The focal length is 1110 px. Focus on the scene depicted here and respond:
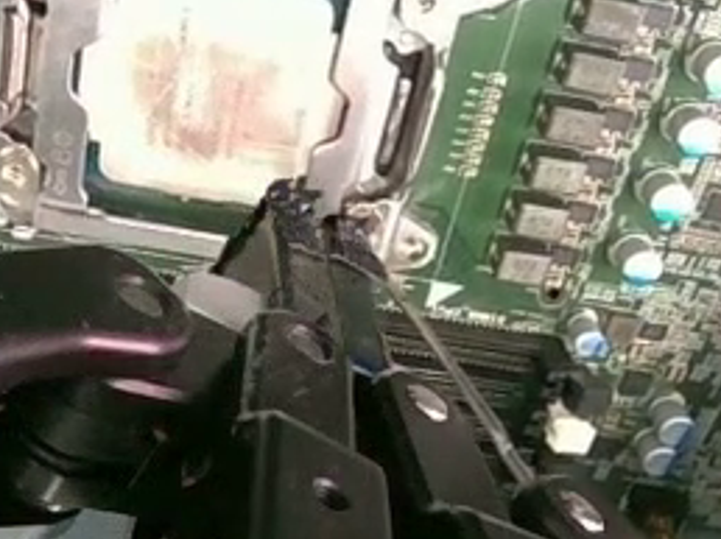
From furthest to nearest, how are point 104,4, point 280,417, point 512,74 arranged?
1. point 512,74
2. point 104,4
3. point 280,417

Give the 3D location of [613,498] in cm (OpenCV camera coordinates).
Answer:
(6.0, 5.5, 27.1)

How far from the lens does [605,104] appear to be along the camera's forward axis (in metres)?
0.219

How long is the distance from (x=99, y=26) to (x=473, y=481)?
12.0cm

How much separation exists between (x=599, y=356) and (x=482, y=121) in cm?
5.7

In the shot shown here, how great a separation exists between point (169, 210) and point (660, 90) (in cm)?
9.7

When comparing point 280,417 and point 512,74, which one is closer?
point 280,417

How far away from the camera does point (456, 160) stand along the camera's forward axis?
0.224 m

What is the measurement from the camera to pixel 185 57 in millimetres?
201

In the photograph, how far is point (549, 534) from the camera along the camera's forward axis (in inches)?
4.52

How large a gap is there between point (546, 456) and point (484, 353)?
0.085 ft

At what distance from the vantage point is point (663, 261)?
0.239 m

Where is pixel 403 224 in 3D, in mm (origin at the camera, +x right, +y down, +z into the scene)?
(8, -9, 229)

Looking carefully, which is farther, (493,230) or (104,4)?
(493,230)

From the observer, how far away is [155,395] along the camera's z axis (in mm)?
106

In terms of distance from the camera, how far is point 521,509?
0.118m

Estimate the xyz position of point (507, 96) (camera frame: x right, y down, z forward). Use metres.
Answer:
(0.027, -0.033, 0.218)

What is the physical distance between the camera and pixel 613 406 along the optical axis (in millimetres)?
257

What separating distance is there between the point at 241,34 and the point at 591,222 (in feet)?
0.268

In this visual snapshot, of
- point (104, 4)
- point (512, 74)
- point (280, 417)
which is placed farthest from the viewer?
point (512, 74)

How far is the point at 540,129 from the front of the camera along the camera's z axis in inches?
8.59

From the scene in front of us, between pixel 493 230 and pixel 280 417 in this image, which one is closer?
pixel 280 417
